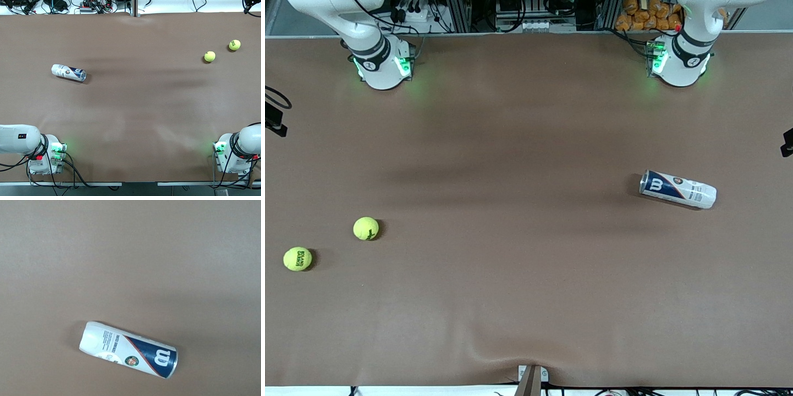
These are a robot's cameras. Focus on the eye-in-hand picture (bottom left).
depth to the toppled can at column 128, row 350 ... 54.1 cm
the spot at column 179, row 263 distance to camera ... 60.3 cm
the spot at column 72, row 319 distance from viewpoint ... 59.1 cm
distance from camera to the spot at column 76, row 311 ... 59.0 cm
range to the spot at column 19, row 388 ... 59.5 cm
distance between the spot at column 179, row 263 and the toppled can at column 128, row 350 ... 22.8 cm
